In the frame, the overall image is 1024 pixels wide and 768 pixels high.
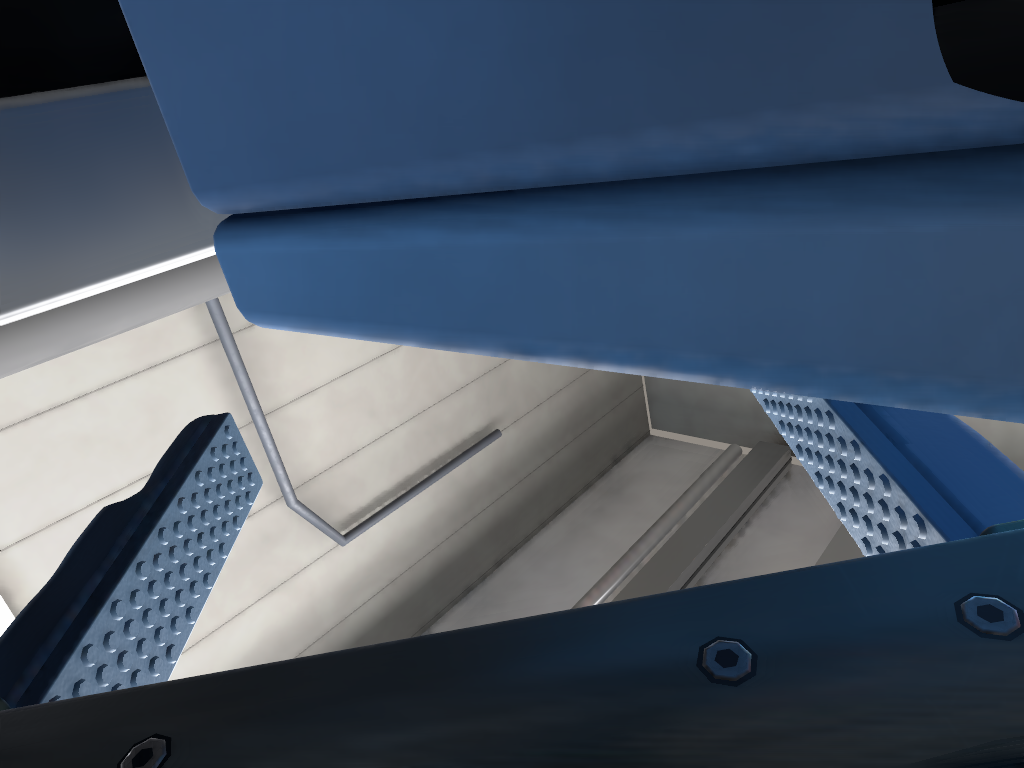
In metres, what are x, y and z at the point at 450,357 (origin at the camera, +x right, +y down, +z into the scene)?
(-0.389, -0.168, 4.413)

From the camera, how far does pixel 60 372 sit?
2.870 m

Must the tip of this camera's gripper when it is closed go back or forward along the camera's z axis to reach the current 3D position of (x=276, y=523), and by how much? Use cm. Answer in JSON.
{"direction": "forward", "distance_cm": 352.3}

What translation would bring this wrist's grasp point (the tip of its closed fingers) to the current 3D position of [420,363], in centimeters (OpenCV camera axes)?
(-55.2, -12.8, 409.0)

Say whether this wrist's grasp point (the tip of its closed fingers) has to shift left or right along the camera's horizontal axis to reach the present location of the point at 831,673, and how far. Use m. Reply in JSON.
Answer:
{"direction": "right", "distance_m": 0.030}

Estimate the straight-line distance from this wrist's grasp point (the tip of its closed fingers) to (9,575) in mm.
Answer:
3453

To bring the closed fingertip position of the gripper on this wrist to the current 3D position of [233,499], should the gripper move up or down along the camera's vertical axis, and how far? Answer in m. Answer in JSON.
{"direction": "down", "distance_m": 0.021}

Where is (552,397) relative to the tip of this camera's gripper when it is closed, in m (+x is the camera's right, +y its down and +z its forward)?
(0.307, 0.098, 5.047)

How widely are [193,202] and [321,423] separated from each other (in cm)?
383.4

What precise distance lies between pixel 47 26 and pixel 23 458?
3330 millimetres

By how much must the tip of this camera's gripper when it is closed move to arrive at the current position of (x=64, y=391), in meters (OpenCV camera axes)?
(-1.849, 0.028, 2.737)

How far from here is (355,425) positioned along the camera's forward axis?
155.80 inches

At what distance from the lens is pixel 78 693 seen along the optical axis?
0.306ft

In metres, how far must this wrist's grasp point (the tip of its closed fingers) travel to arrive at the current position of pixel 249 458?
0.056

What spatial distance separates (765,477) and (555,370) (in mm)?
1681

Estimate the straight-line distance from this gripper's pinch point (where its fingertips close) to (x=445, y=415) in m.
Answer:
4.318

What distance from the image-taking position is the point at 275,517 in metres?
3.667

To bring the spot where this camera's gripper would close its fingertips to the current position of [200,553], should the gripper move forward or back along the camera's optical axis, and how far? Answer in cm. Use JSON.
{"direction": "back", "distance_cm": 2.3}

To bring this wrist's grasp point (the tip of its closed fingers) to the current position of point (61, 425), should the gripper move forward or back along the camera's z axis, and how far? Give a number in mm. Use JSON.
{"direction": "forward", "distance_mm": 2745}

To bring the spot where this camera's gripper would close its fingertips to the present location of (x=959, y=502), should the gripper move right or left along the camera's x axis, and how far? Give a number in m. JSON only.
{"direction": "right", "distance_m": 0.058}
